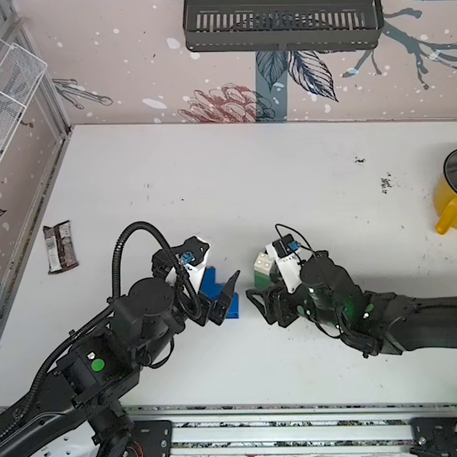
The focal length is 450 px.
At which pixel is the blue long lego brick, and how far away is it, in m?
(234, 312), 0.870 m
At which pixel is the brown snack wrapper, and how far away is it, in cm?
(61, 254), 96.8 cm
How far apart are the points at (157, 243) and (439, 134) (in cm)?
92.2
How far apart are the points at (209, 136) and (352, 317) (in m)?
0.708
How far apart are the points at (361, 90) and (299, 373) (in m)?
0.722
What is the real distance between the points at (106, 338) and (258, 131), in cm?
76.2
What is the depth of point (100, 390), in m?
0.532
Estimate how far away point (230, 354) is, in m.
0.849
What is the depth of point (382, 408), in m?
0.807
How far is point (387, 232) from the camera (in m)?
0.997
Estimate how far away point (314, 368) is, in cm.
83.5
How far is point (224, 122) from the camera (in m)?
1.269
